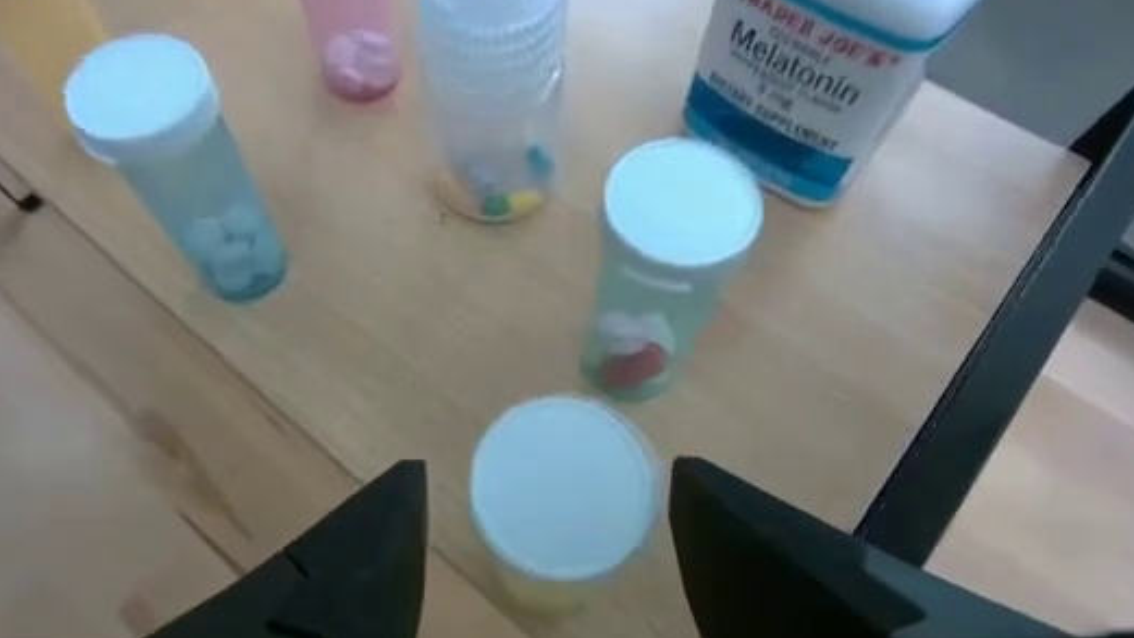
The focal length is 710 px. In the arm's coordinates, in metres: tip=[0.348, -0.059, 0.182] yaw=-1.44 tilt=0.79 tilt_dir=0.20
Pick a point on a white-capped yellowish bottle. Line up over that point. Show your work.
White-capped yellowish bottle: at (560, 504)
Spot straight below the gripper: (569, 499)
Error right in the picture ≈ -0.002 m
Error up in the picture ≈ -0.004 m
Picture right, in the arm's axes = (cos(yaw), sin(yaw)) = (cos(-1.44), sin(-1.44)) = (0.130, -0.991)
Picture up, in the arm's axes = (-sin(yaw), cos(yaw)) = (0.991, 0.130)
Move = error right × picture right + error up × picture up = -0.002 × (0.130, -0.991) + (-0.004) × (0.991, 0.130) = (-0.004, 0.001) m
Target = tip + move = (0.348, -0.059) + (-0.004, 0.001) = (0.344, -0.058) m
Length of the move = √((-0.004)² + 0.001²) = 0.004 m
Lined up to begin with (within 0.02 m)? 0.004 < 0.02, so yes
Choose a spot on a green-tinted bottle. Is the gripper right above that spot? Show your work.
Green-tinted bottle: at (667, 268)
Spot straight below the gripper: (569, 499)
Error right in the picture ≈ 0.017 m
Error up in the picture ≈ 0.035 m
Picture right, in the arm's axes = (cos(yaw), sin(yaw)) = (cos(-1.44), sin(-1.44)) = (0.130, -0.991)
Picture up, in the arm's axes = (-sin(yaw), cos(yaw)) = (0.991, 0.130)
Move = error right × picture right + error up × picture up = 0.017 × (0.130, -0.991) + 0.035 × (0.991, 0.130) = (0.037, -0.012) m
Target = tip + move = (0.348, -0.059) + (0.037, -0.012) = (0.385, -0.071) m
Length of the move = √(0.037² + (-0.012)²) = 0.039 m
Lined up (within 0.02 m)? 0.039 ≥ 0.02, so no
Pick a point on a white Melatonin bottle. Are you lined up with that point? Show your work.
White Melatonin bottle: at (821, 81)
Spot straight below the gripper: (569, 499)
Error right in the picture ≈ 0.059 m
Error up in the picture ≈ 0.097 m
Picture right, in the arm's axes = (cos(yaw), sin(yaw)) = (cos(-1.44), sin(-1.44)) = (0.130, -0.991)
Picture up, in the arm's axes = (-sin(yaw), cos(yaw)) = (0.991, 0.130)
Move = error right × picture right + error up × picture up = 0.059 × (0.130, -0.991) + 0.097 × (0.991, 0.130) = (0.104, -0.046) m
Target = tip + move = (0.348, -0.059) + (0.104, -0.046) = (0.452, -0.105) m
Length of the move = √(0.104² + (-0.046)²) = 0.114 m
Lined up (within 0.02 m)? 0.114 ≥ 0.02, so no
